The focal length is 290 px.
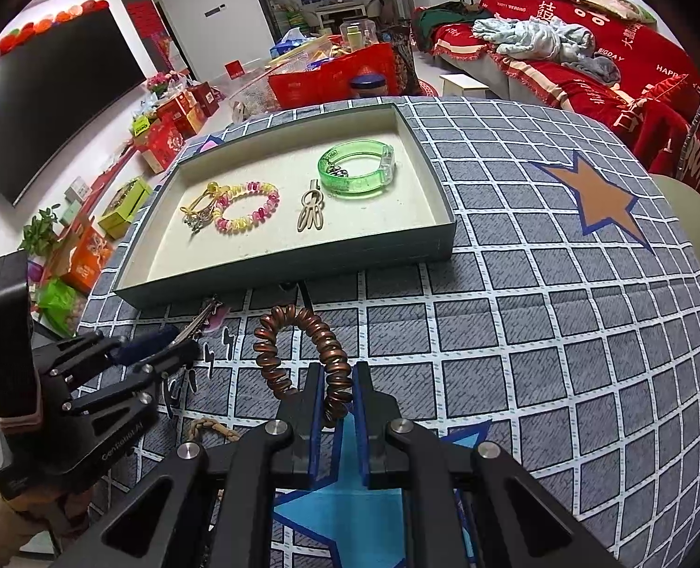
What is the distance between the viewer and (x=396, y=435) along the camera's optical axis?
69 millimetres

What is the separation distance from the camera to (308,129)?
11.93 inches

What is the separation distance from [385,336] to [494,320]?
0.071m

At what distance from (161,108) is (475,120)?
257.8 cm

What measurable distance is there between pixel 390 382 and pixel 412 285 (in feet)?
0.219

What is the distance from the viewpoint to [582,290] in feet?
0.530

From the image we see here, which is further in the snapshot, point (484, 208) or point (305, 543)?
point (484, 208)

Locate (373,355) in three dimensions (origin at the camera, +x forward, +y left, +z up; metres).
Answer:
(0.168, -0.014, -0.043)

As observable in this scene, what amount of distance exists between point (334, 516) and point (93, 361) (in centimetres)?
19.1

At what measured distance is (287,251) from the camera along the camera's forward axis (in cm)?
17.8

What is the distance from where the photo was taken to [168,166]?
5.785 feet

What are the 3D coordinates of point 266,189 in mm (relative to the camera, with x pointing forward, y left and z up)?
(264, 80, 94)

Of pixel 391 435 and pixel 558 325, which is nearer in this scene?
pixel 391 435

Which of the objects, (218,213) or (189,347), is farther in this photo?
(218,213)

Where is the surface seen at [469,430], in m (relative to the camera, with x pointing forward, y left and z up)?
(0.133, -0.067, -0.079)

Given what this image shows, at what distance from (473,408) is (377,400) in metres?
0.085

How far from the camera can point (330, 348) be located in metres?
0.125

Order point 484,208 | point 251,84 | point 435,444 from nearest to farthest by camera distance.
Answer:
point 435,444 < point 484,208 < point 251,84

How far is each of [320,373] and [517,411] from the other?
118 millimetres

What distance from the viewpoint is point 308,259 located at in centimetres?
18.7

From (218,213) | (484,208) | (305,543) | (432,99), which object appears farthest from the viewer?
(432,99)

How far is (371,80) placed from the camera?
584mm

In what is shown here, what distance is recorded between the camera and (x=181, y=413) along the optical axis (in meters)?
0.164
